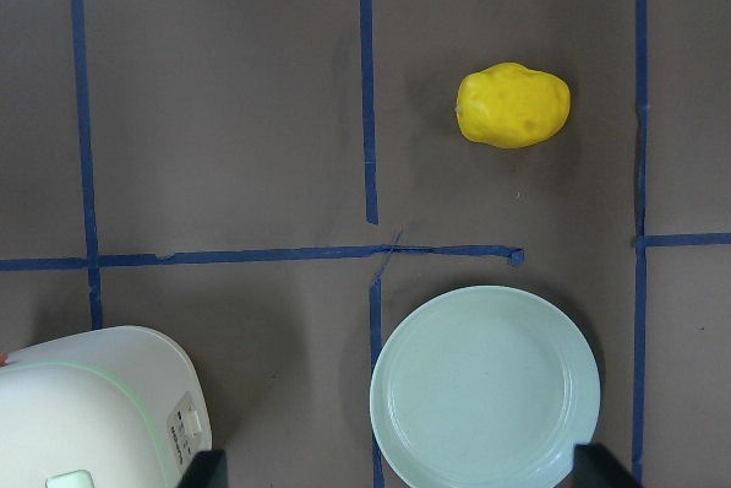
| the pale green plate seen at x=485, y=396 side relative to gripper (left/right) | right |
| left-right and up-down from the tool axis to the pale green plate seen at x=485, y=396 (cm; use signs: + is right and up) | [10.2, -9.9] |
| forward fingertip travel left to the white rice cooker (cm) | 16.1 |
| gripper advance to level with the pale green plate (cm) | 33.2 |
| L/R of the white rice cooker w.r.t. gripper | left |
